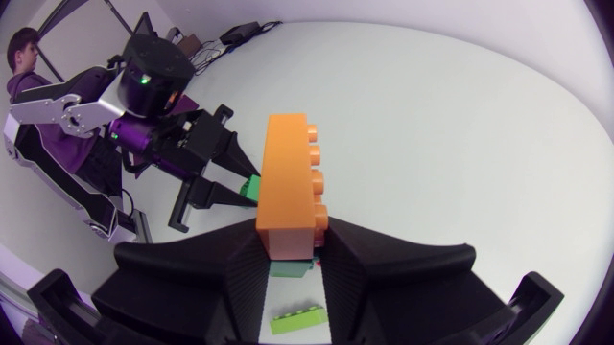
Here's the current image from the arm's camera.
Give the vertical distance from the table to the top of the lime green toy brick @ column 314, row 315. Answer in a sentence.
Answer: Its top is 3.2 cm up.
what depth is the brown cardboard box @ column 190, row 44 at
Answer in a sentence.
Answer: It's roughly 174.4 cm from the lens.
